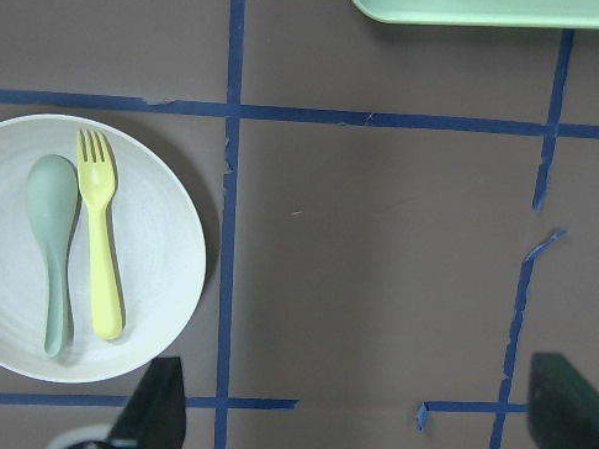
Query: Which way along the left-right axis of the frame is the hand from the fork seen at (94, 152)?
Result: right
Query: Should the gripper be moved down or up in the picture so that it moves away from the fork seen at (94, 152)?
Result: down
